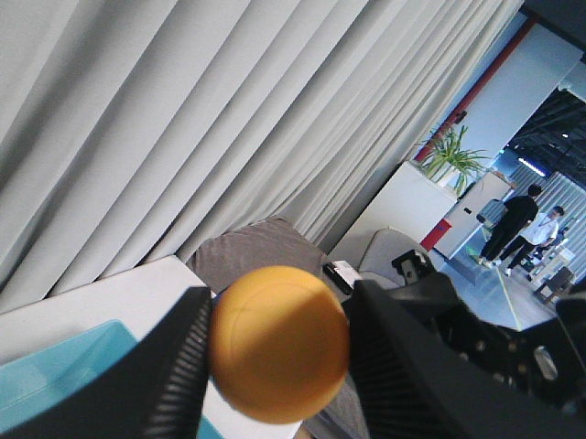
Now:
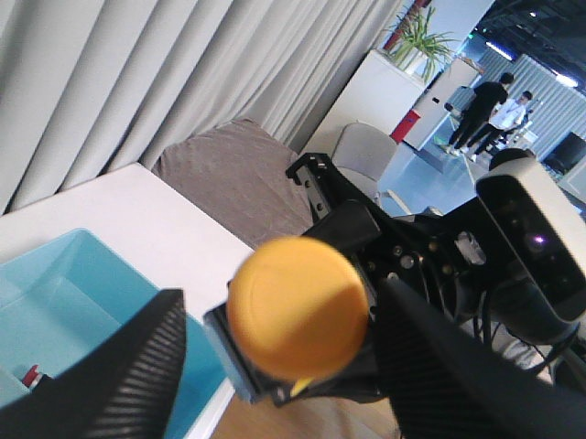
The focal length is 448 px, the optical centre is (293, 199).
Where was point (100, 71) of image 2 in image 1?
[156, 175]
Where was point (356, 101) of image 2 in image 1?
[388, 207]
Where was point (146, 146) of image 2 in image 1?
[184, 240]
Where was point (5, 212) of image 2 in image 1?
[44, 297]
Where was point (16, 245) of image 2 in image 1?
[50, 331]
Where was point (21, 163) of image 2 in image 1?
[71, 252]
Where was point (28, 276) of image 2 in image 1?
[58, 366]
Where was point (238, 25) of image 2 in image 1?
[283, 137]
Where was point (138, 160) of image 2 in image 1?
[175, 253]
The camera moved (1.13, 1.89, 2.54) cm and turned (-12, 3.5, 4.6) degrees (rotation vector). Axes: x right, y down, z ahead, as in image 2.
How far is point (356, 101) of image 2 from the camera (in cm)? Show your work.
Same point in image 1: (388, 207)
Lens distortion: small
With the camera's turn undone = (388, 207) rotated by (12, -3.5, -4.6) degrees = (358, 106)
Shift in y = 106 − 101 = 5 px, too small to triangulate
Estimated depth ≈ 225.5 cm
